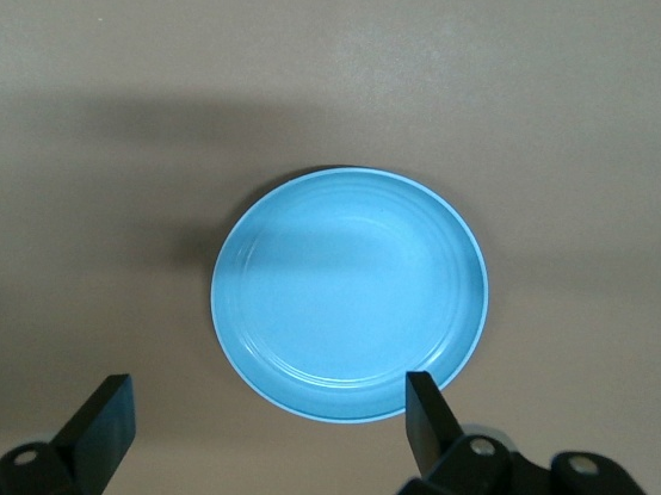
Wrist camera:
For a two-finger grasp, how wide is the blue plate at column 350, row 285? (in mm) 194 millimeters.
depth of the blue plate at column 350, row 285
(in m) 0.345 meters.
